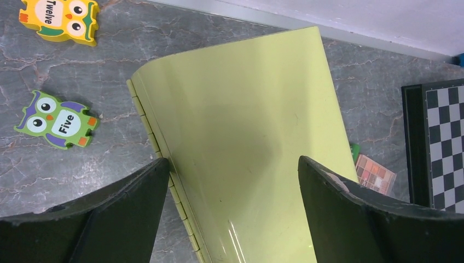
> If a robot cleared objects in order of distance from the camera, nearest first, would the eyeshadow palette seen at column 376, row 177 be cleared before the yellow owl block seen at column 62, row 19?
No.
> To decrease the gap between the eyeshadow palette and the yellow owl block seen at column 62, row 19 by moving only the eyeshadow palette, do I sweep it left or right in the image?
Left.
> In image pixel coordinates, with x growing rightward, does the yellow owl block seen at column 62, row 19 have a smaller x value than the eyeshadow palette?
Yes.
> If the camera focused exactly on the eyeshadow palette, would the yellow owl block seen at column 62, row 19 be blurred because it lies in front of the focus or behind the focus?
In front of the focus.
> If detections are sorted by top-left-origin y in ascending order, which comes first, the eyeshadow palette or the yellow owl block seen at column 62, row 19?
The yellow owl block.
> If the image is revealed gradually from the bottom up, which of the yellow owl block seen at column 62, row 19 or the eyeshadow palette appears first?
The eyeshadow palette.
